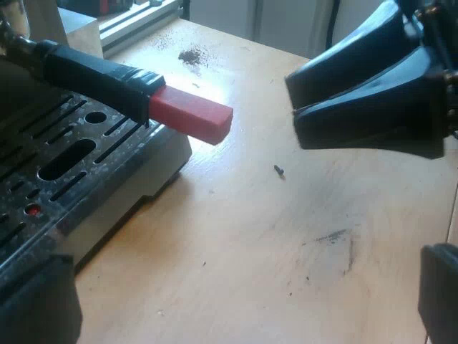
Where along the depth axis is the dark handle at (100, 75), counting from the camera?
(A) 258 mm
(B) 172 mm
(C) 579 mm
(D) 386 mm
A
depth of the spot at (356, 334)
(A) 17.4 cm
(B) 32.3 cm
B
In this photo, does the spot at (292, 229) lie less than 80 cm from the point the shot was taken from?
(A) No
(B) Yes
B
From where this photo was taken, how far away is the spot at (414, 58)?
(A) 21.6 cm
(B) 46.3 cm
A
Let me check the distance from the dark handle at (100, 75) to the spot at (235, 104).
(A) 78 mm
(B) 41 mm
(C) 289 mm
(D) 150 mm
C
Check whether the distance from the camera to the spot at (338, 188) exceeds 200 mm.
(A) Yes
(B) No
A
